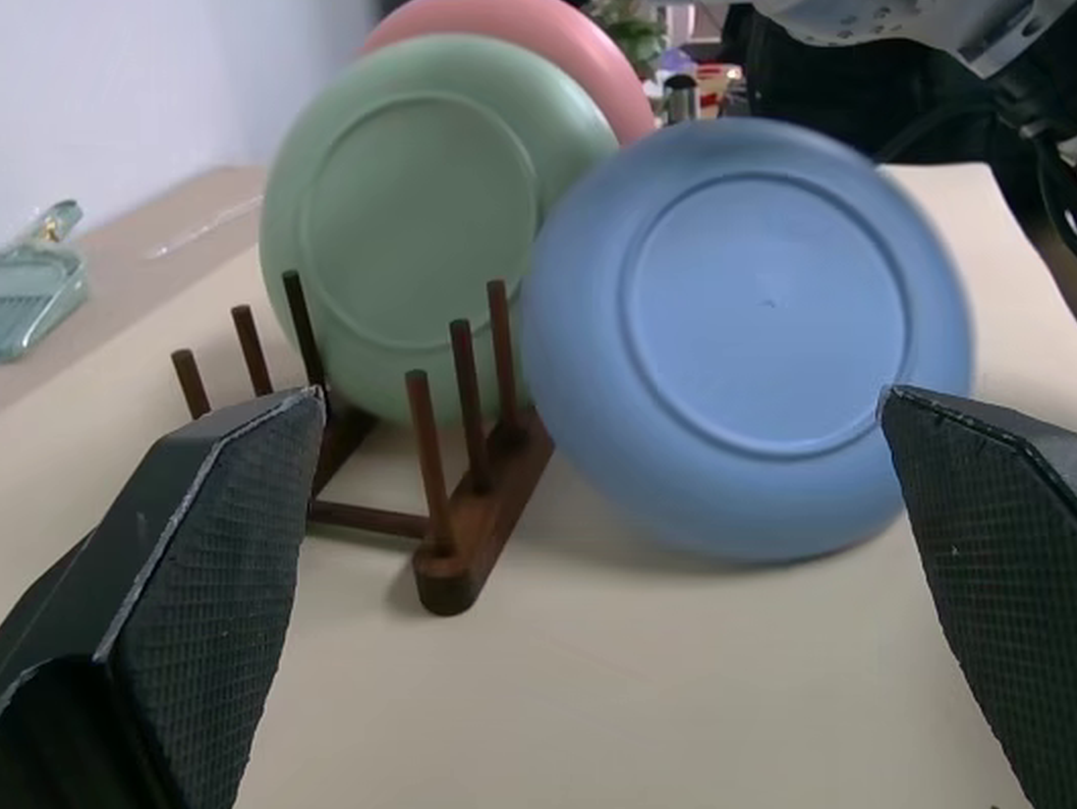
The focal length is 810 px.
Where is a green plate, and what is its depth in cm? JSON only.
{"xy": [416, 178], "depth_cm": 36.9}
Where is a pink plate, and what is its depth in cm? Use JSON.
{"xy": [520, 15], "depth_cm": 39.3}
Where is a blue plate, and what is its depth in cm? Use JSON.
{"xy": [733, 288], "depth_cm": 30.6}
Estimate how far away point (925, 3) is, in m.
0.29
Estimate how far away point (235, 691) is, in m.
0.07
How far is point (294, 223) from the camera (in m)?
0.39
